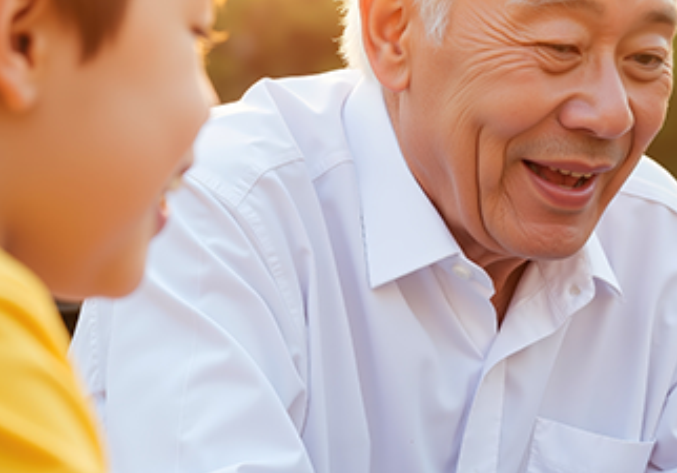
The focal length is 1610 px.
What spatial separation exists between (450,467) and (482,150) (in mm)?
443

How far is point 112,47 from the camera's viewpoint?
3.38 ft

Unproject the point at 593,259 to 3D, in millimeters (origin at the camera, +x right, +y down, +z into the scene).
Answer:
(370, 34, 2310)

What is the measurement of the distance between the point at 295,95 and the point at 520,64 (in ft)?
1.28

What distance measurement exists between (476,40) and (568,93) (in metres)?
0.15

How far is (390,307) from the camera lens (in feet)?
7.24

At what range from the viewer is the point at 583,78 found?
2166 millimetres

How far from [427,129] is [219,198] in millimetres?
339

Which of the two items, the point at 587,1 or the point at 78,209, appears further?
the point at 587,1

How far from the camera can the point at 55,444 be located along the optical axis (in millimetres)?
849

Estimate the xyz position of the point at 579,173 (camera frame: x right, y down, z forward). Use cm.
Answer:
(33, -9, 219)

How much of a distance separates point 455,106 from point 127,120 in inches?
48.3

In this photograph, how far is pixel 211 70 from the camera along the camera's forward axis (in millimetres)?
19265

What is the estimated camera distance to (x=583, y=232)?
2.21 m

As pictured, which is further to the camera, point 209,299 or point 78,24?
point 209,299

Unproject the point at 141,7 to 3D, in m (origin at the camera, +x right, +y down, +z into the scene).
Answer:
(-0.12, -0.15, 1.04)

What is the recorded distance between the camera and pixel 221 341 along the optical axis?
76.8 inches

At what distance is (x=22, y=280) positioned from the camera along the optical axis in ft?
2.93

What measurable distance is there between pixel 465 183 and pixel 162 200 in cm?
111

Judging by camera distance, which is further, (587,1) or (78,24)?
(587,1)

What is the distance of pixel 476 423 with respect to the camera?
7.17 feet
